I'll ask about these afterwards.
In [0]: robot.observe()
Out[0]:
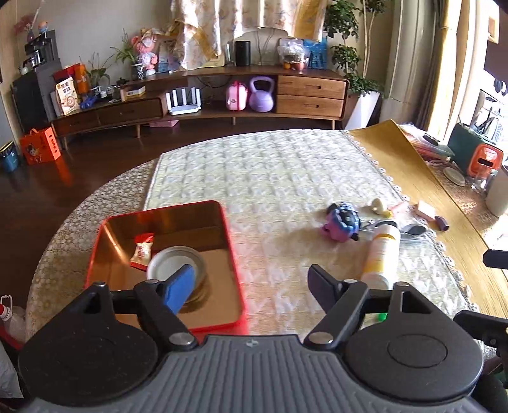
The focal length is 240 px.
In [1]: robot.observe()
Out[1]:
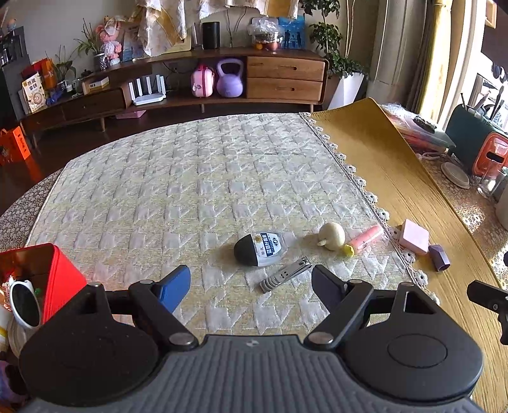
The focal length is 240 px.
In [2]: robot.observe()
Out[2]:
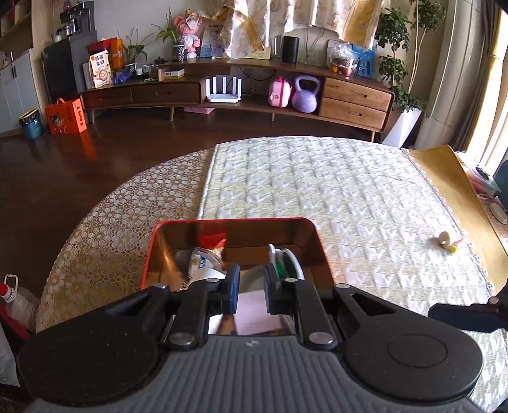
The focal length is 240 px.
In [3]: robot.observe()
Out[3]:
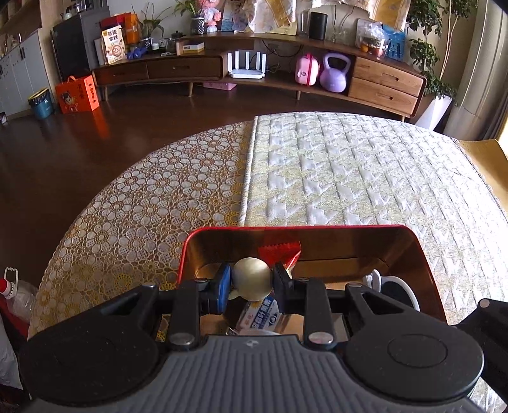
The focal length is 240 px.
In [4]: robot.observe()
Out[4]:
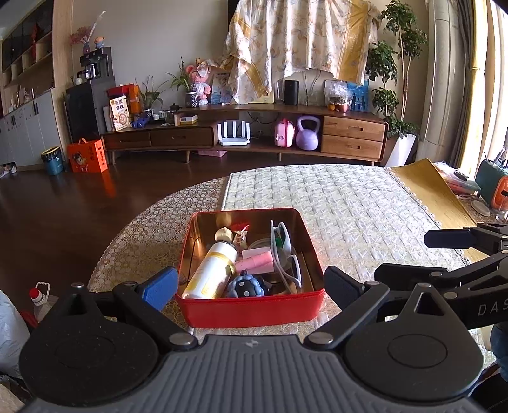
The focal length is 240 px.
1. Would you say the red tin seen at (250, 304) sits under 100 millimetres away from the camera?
no
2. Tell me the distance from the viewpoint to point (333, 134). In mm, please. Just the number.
1626
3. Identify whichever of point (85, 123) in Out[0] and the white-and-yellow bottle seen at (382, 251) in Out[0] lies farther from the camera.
point (85, 123) in Out[0]
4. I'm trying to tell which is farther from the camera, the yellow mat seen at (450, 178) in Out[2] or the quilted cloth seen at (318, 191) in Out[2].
yellow mat
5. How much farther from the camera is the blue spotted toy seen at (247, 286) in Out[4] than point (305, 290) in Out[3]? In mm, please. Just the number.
184
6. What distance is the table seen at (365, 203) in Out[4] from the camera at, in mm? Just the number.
530
